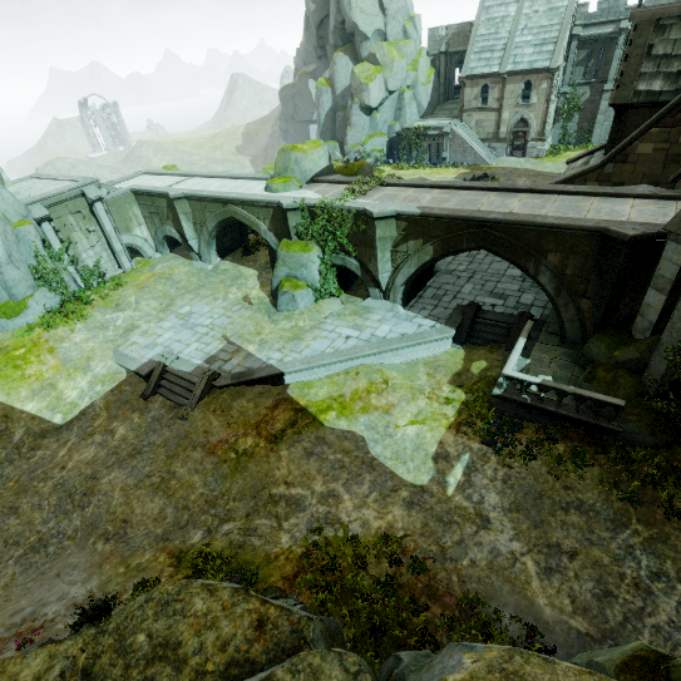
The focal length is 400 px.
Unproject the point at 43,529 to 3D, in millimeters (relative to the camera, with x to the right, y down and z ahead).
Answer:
(-10837, 6908, 13821)

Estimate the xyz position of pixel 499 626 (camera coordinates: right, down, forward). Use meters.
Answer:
(4.14, 7.48, 10.26)

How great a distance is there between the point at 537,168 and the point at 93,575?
148 ft

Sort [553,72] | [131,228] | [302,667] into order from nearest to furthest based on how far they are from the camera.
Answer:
1. [302,667]
2. [131,228]
3. [553,72]

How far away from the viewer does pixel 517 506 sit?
1279 centimetres

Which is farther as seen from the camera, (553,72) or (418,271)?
(553,72)

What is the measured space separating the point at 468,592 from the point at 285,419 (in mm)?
8850

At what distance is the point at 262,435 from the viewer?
52.2 ft

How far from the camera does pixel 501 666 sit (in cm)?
328

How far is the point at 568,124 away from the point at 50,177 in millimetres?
47520

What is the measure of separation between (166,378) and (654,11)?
85.3ft

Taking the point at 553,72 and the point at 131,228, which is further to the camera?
the point at 553,72

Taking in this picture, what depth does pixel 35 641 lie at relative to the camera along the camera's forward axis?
391 inches

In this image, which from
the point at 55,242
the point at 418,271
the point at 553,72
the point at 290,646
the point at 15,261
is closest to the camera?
the point at 290,646

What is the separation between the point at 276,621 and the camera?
15.6 ft

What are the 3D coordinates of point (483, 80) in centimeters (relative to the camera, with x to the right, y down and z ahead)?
(1398, -2548, 4167)

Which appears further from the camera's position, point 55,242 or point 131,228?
point 131,228

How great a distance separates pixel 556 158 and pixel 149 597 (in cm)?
4833

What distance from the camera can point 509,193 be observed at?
60.0 feet

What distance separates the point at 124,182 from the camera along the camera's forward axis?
3053 centimetres

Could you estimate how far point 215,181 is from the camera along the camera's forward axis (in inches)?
1069

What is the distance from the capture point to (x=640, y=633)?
32.4ft

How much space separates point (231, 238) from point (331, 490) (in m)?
20.9
